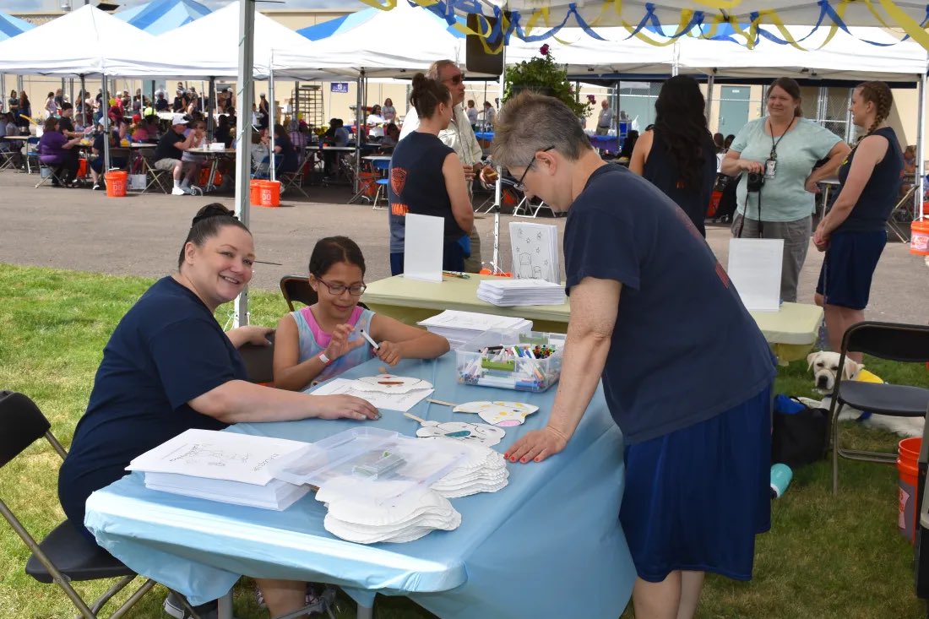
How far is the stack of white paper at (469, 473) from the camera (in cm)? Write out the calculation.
Opposite edges: (431, 484), (508, 484)
Real size ≈ 15.4 cm
Size in pixels = 508 − 431 = 77 px
Focal length ≈ 940 px
Distance from the camera = focal length × real size / size in pixels = 940 × 15.4 / 77 = 188.0 cm
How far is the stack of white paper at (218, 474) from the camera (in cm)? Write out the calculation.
Opposite edges: (128, 466), (310, 489)
Real size ≈ 35.3 cm
Size in pixels = √((310 − 128)² + (489 − 466)²) = 183 px
Distance from the camera = focal length × real size / size in pixels = 940 × 35.3 / 183 = 181.3 cm
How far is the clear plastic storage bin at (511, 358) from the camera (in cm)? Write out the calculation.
Opposite edges: (457, 355), (561, 364)
Real size ≈ 30.5 cm
Size in pixels = √((561 − 457)² + (364 − 355)²) = 104 px
Distance from the camera = focal length × real size / size in pixels = 940 × 30.5 / 104 = 275.7 cm
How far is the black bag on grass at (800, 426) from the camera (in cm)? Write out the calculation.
Opposite edges: (792, 397), (792, 468)
Real size ≈ 31.5 cm
Size in pixels = 468 − 397 = 71 px
Distance from the camera = focal length × real size / size in pixels = 940 × 31.5 / 71 = 417.0 cm
